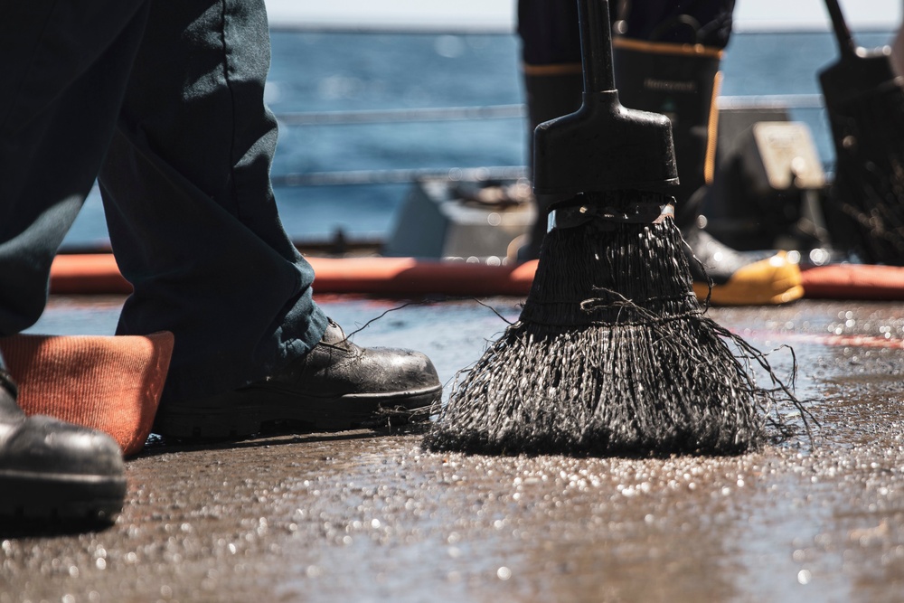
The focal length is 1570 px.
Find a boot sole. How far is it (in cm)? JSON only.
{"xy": [290, 412], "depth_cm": 157.2}
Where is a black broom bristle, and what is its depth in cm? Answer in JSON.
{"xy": [611, 360], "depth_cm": 146.6}
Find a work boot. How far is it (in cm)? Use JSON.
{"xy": [316, 393], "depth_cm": 157.3}
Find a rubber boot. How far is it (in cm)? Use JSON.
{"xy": [694, 158], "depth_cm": 226.9}
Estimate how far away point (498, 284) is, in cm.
237.2
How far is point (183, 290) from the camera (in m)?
1.537
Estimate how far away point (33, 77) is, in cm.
134.2
